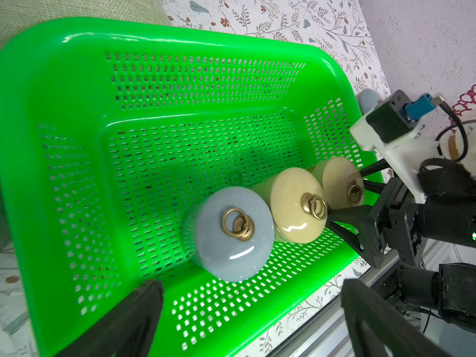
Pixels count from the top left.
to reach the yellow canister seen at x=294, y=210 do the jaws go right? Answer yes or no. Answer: yes
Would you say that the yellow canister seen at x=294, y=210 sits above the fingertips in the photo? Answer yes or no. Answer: Yes.
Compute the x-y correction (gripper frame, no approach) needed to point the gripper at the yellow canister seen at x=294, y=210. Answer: The gripper should go 1.4 in to the right and 1.4 in down.
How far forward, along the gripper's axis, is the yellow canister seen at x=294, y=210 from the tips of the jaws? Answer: That'd be 4.2 in.
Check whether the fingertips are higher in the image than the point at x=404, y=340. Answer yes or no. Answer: Yes.
